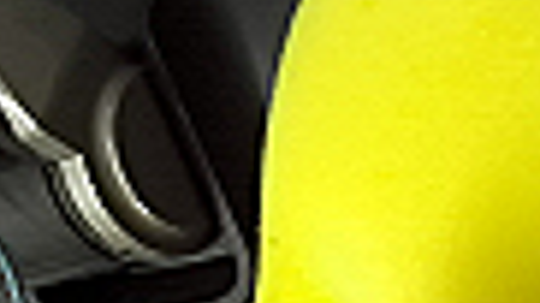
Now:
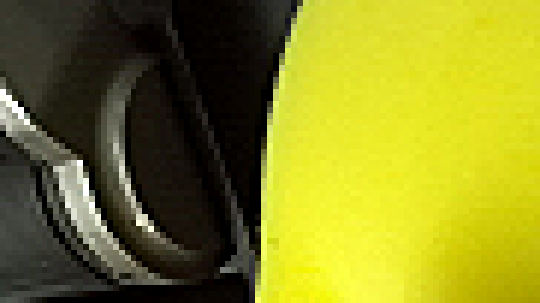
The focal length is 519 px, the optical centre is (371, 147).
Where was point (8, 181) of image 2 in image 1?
[24, 179]
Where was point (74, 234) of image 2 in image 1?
[80, 219]
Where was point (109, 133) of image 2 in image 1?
[103, 133]
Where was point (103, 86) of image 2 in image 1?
[96, 93]
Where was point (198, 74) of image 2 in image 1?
[178, 80]
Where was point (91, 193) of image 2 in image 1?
[92, 183]
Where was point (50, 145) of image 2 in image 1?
[53, 145]
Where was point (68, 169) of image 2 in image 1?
[70, 163]
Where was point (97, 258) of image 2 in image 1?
[102, 241]
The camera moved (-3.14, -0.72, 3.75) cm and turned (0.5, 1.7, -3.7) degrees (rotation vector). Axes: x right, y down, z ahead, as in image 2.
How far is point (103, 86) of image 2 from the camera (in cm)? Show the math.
Same point in image 1: (96, 93)
Lens distortion: small
With the camera's turn undone = (96, 93) rotated by (-0.5, -1.7, 3.7) degrees = (80, 78)
Disparity in x = 80 − 103 = -23 px
Pixels from centre = 80 − 371 = -291 px
Depth = (focal length × move right − pixels from centre × move ahead) / disparity = (519 × (-3.14) − (-291) × 3.75) / (-23) = (-1629.66 − (-1091.25)) / (-23) = -538.41 / (-23) = 23.4 cm
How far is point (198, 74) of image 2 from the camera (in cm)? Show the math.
Same point in image 1: (178, 80)
Lens distortion: small
With the camera's turn undone = (178, 80) rotated by (-0.5, -1.7, 3.7) degrees = (165, 71)
Disparity in x = 165 − 198 = -33 px
Pixels from centre = 165 − 371 = -206 px
Depth = (focal length × move right − pixels from centre × move ahead) / disparity = (519 × (-3.14) − (-206) × 3.75) / (-33) = (-1629.66 − (-772.5)) / (-33) = -857.16 / (-33) = 26.0 cm
